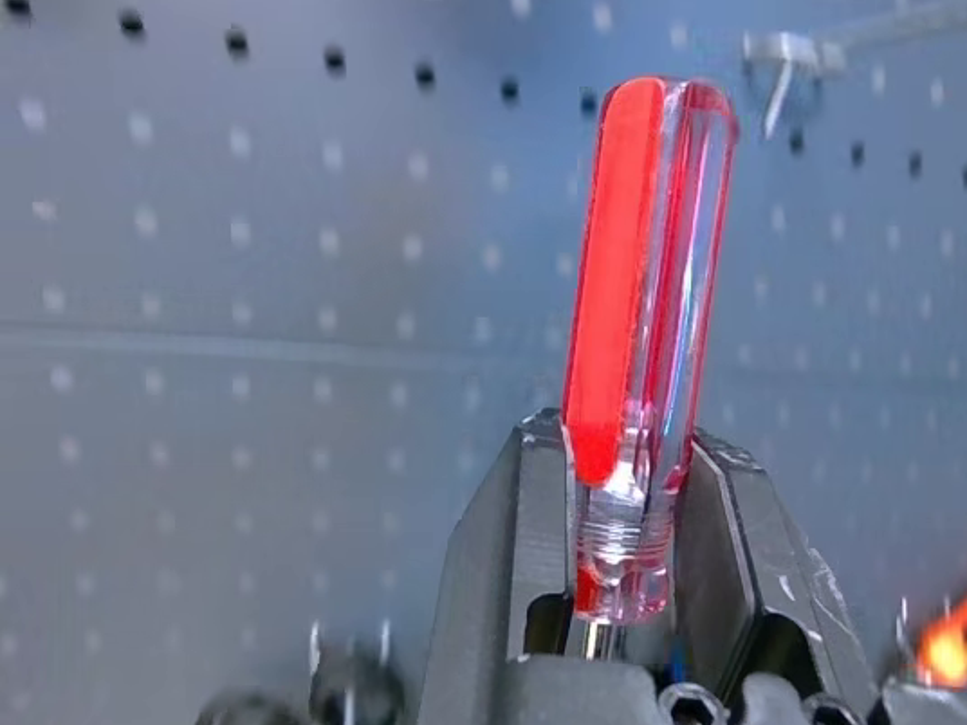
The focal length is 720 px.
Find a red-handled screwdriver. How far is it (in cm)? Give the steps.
Location: (632, 334)
Endpoints: (594, 622), (675, 80)
Span in the image = √((675 - 594)² + (622 - 80)²) = 548 px
Actual span ≈ 8.5 cm
Distance from the camera = focal length · actual span / span in the image = 720 · 8.5 / 548 = 11.2 cm
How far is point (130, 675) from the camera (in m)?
0.250
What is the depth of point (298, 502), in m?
0.240
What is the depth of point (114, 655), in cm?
24.6
